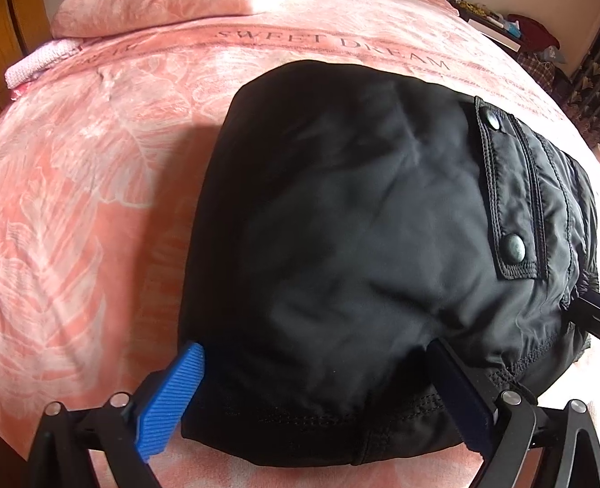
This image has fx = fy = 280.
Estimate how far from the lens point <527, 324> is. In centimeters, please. 10.7 cm.
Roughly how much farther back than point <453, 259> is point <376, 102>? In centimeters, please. 2.3 cm.
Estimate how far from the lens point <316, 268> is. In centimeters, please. 10.8 cm.
